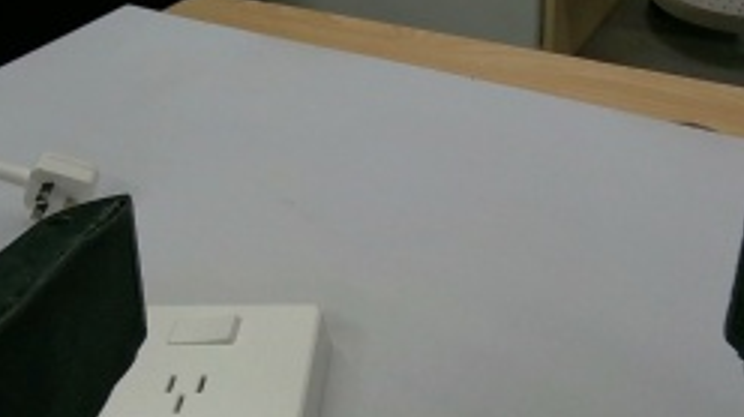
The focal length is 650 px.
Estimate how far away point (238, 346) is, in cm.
26.8
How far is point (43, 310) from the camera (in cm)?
6.8
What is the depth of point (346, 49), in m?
0.572
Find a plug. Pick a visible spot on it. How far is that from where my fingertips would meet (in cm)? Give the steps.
Where the fingertips would meet: at (425, 214), depth ~ 11.2 cm
Plug: at (64, 175), depth ~ 37.1 cm
Forward = object depth - fingertip depth = 37.1 - 11.2 = 25.9 cm
Right of the fingertips ~ -18.5 cm
Down from the fingertips ~ -0.7 cm
Distance = sqrt(forward**2 + right**2 + down**2) = sqrt(25.9**2 + (-18.5)**2 + (-0.7)**2) = 31.8 cm
